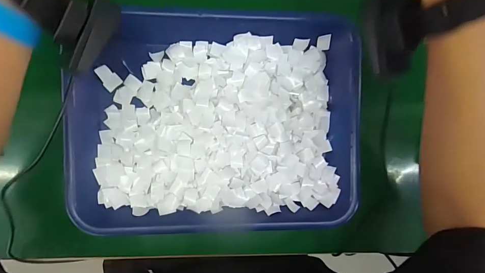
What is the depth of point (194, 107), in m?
0.33
